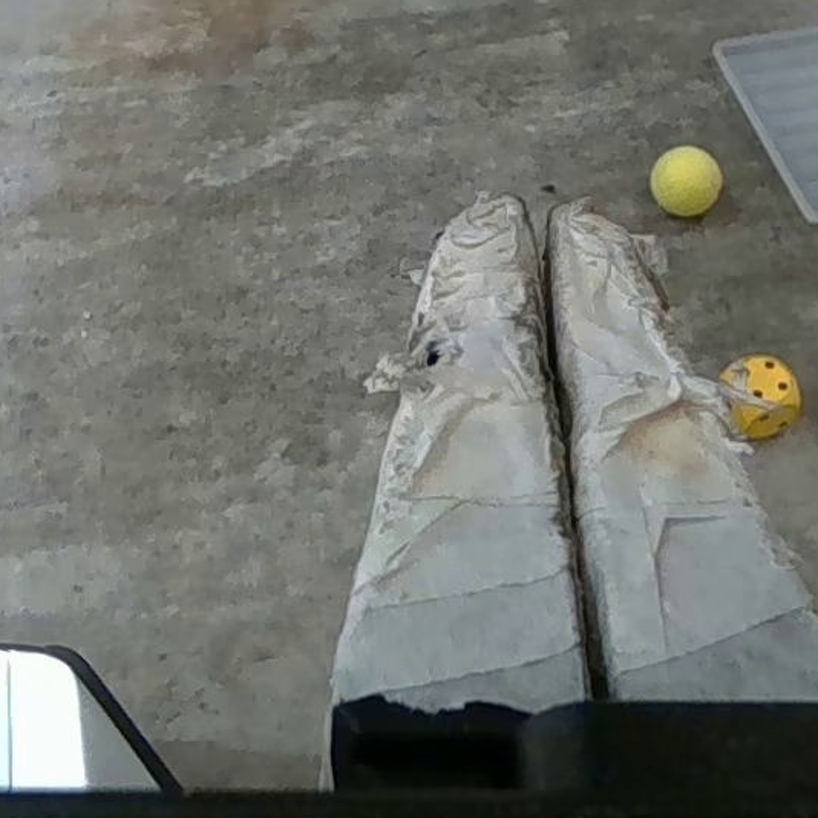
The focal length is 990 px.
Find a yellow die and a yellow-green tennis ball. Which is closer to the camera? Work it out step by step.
Yellow die: at (765, 392), depth ≈ 77.4 cm
Yellow-green tennis ball: at (683, 170), depth ≈ 91.9 cm
Comparison: 77.4 < 91.9
Closer to the camera: yellow die
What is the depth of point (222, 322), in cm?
90.4
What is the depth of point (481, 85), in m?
1.085
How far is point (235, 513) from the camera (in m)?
0.790
